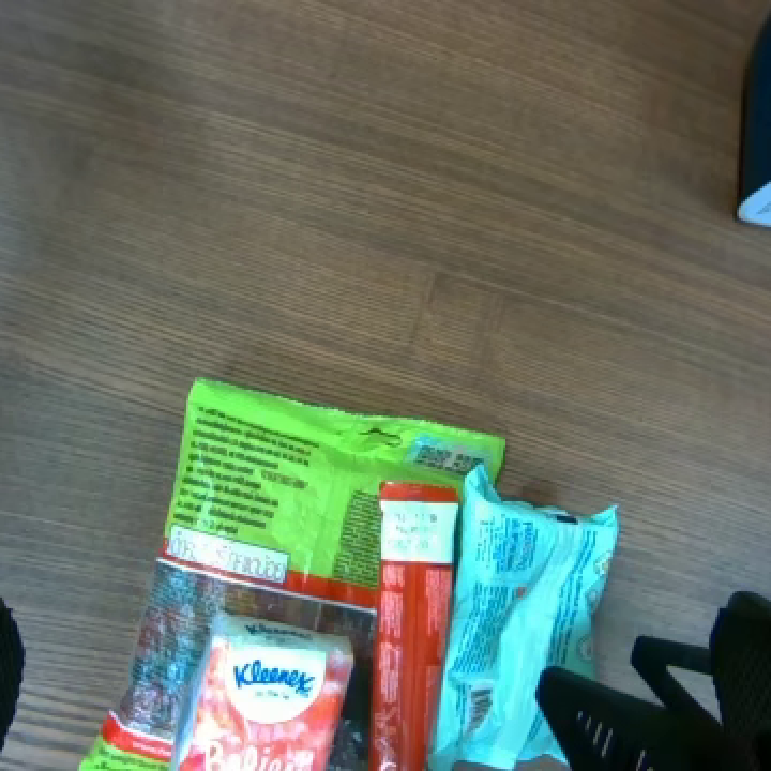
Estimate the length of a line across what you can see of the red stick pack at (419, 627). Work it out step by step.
Real span ≈ 2.8 cm
Opposite edges: (377, 626), (446, 628)
Span in the image = √((446 - 377)² + (628 - 626)²) = 69 px
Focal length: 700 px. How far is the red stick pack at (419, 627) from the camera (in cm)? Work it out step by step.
Distance = focal length × real span / span in the image = 700 × 2.8 / 69 = 28.4 cm
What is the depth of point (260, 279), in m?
0.311
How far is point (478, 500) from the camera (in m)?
0.289
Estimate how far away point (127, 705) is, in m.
0.268
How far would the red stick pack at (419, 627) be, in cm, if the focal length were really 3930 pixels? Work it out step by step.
Distance = focal length × real span / span in the image = 3930 × 2.8 / 69 = 159.5 cm
